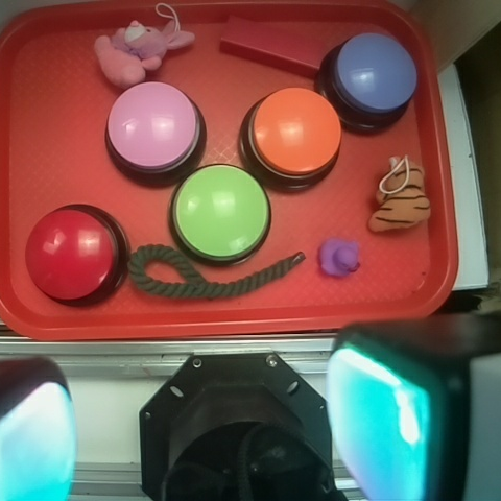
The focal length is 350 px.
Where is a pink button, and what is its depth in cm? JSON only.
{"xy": [153, 127], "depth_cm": 26.7}
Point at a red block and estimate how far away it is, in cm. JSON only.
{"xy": [272, 49], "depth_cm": 29.1}
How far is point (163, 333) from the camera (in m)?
0.28
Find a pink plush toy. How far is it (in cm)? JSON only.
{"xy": [129, 54], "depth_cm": 27.8}
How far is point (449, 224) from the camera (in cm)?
29.1
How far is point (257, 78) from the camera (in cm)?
30.4
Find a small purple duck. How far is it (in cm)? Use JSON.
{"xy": [341, 258], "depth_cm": 28.8}
